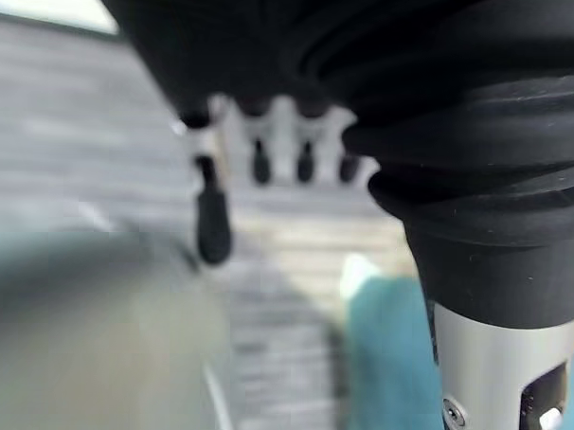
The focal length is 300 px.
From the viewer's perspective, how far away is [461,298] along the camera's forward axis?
0.08 m

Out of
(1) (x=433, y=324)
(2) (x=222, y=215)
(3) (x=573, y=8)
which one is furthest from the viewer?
(2) (x=222, y=215)

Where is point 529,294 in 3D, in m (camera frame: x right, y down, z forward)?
(0.059, 0.019, 0.069)

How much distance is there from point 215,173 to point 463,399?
0.13 metres

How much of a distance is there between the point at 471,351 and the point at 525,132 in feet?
0.22

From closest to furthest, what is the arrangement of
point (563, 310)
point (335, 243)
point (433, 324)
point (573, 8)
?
point (573, 8)
point (563, 310)
point (433, 324)
point (335, 243)

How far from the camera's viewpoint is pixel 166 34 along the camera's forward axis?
7.1cm

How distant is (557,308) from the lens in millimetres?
70

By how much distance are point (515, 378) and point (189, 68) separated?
0.409 feet

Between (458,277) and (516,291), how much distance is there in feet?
0.04

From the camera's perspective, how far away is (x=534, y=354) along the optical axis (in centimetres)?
7.6

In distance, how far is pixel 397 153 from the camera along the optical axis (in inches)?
2.48

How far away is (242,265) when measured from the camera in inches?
22.43

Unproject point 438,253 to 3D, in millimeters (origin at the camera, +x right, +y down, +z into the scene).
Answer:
(41, 10, 78)

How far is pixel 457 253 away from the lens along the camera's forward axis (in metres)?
0.07

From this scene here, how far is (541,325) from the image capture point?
0.239 ft

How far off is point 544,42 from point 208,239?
0.15 m

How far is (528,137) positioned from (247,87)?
0.07m

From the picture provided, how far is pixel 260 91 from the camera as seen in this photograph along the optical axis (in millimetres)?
88

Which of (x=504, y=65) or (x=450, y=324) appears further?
(x=450, y=324)

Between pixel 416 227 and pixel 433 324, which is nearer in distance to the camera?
pixel 416 227

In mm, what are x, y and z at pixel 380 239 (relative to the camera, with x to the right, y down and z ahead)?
(222, 58, 694)

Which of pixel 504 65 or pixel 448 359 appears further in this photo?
pixel 448 359
